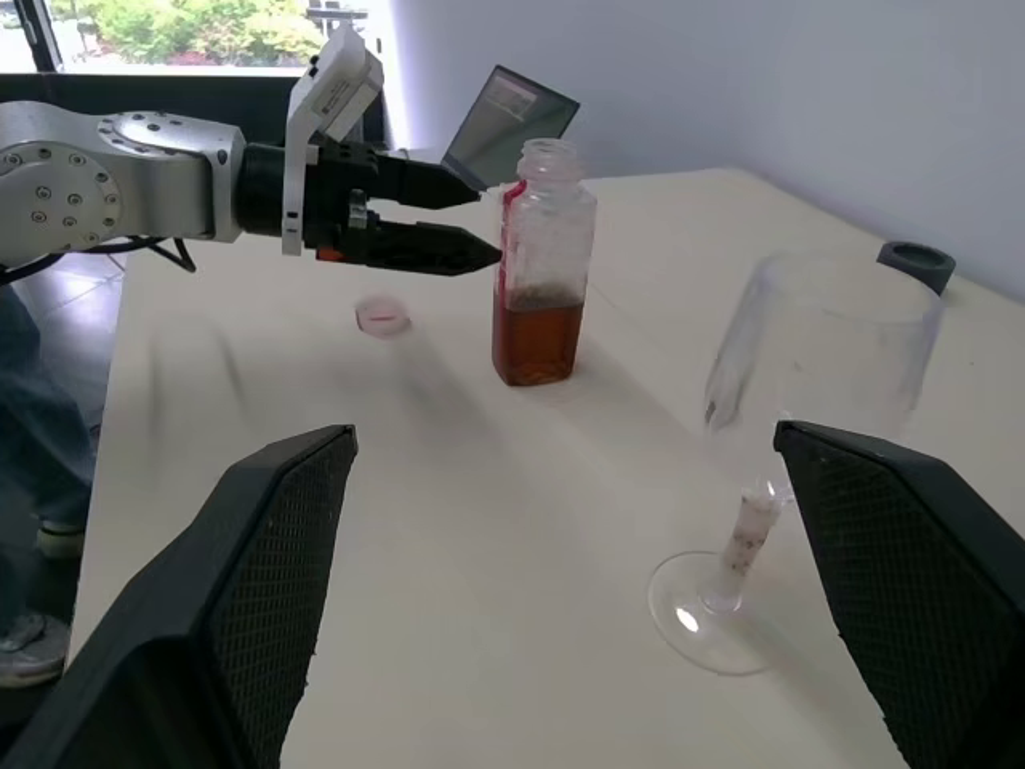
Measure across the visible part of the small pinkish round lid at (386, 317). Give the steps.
True span ~ 4.0 cm
Endpoints: (356, 317), (409, 317)
Apparent span = 409 - 356 = 53 px
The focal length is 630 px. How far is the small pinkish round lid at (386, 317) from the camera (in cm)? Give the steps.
Depth = focal length * true span / apparent span = 630 * 4.0 / 53 = 47.5 cm
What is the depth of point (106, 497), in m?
0.34
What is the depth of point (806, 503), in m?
0.10
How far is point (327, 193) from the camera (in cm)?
33.8
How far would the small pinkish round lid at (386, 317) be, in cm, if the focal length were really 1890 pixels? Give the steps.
Depth = focal length * true span / apparent span = 1890 * 4.0 / 53 = 142.6 cm
